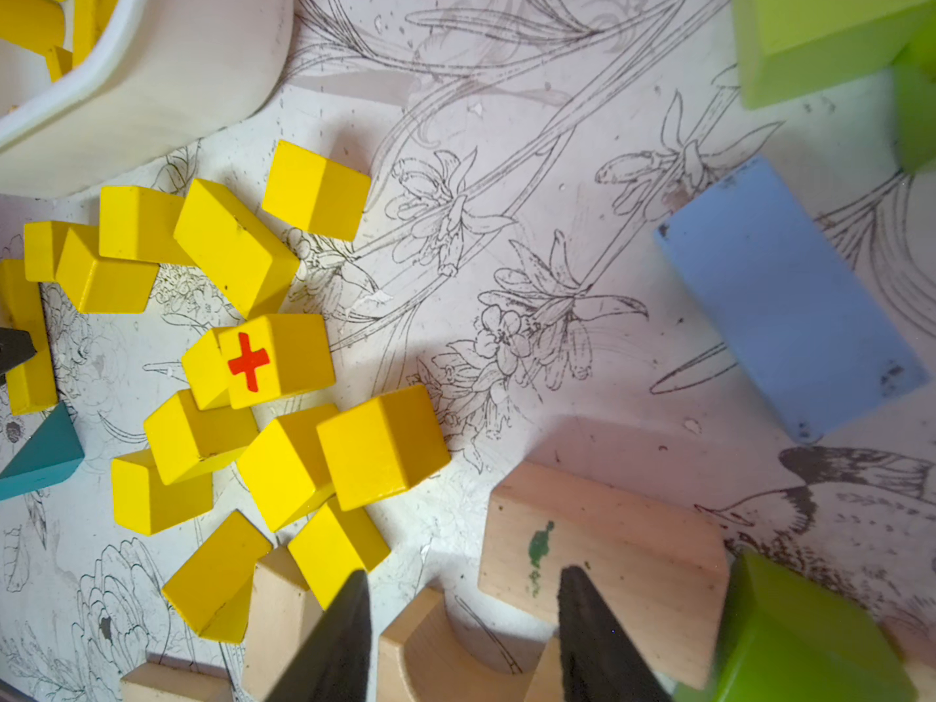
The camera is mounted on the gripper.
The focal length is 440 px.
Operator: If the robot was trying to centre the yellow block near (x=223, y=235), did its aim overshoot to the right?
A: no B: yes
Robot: B
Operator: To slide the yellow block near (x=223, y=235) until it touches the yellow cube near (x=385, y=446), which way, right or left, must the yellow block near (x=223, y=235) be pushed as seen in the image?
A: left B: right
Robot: B
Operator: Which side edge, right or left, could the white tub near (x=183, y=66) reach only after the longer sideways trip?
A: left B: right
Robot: B
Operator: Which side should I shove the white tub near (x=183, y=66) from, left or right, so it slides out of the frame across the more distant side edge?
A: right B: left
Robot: B
